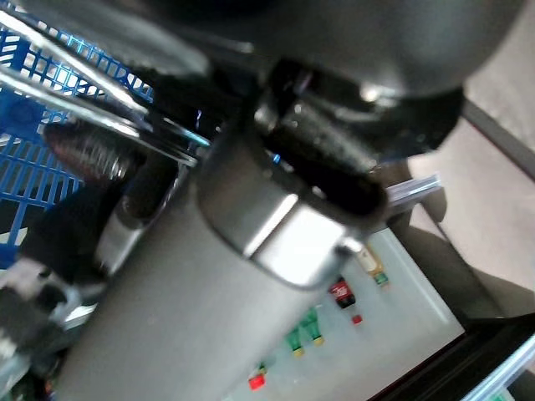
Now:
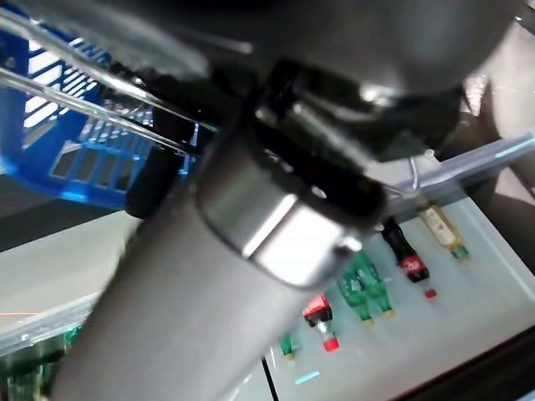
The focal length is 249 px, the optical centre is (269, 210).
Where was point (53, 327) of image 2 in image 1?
out of view
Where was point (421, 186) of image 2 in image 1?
hidden
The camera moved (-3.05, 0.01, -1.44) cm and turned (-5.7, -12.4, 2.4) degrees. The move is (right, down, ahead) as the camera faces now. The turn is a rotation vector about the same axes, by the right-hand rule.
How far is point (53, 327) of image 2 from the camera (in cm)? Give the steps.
In image 1: out of view, so can't triangulate
Depth by eye ≈ 50.4 cm
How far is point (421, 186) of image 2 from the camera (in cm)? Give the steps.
In image 1: hidden, so can't triangulate
Depth by eye ≈ 55.3 cm
